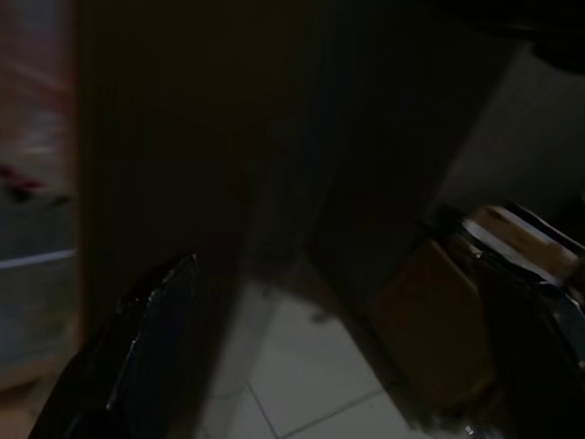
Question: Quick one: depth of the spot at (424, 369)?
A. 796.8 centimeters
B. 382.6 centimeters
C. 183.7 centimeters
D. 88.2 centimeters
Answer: D.

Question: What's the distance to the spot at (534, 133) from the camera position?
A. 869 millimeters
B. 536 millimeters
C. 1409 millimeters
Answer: A.

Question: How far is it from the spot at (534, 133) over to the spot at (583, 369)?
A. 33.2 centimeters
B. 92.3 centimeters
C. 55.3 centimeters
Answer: B.

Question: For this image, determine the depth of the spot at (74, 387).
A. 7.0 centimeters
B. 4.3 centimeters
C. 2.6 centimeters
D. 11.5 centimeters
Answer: A.

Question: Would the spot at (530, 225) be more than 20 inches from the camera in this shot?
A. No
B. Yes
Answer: B.

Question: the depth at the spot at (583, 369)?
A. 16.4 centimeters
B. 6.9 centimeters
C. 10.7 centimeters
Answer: B.

